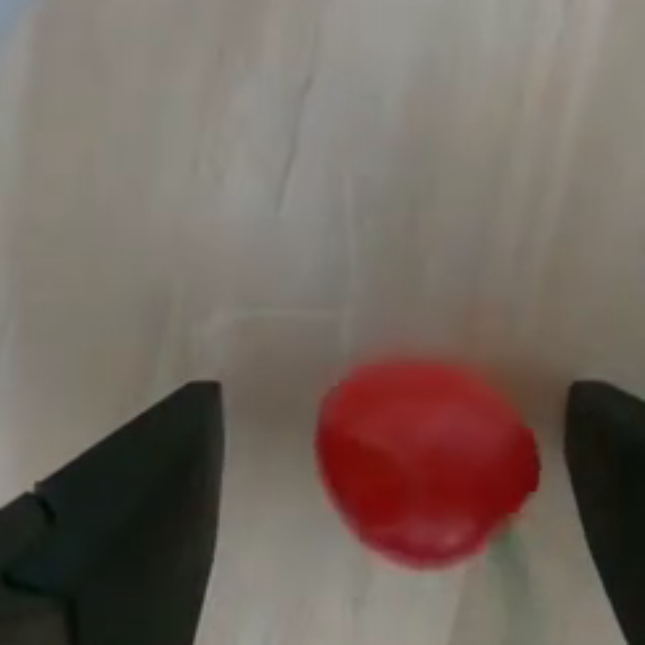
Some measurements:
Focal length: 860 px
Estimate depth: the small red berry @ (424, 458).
Around 10.2 cm

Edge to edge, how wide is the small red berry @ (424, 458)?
Around 2.6 cm

